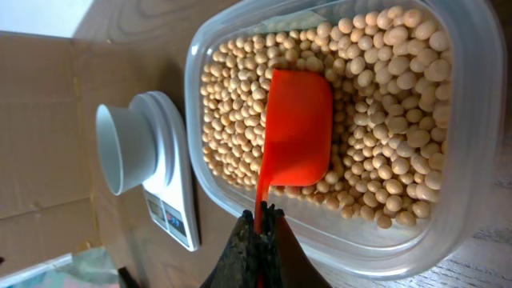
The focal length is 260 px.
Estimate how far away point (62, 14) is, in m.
0.701
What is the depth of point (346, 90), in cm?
12.6
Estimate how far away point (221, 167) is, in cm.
18.0
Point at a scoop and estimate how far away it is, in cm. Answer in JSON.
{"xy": [299, 105], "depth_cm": 11.9}
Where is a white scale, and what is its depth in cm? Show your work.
Pixel: (168, 186)
Edge pixels: (152, 91), (178, 242)
Span in the image = √((178 − 152)² + (242 − 91)²) = 153 px
True span ≈ 22.0 cm
Distance from the camera = focal length × true span ÷ span in the image = 260 × 22.0 ÷ 153 = 37.4 cm
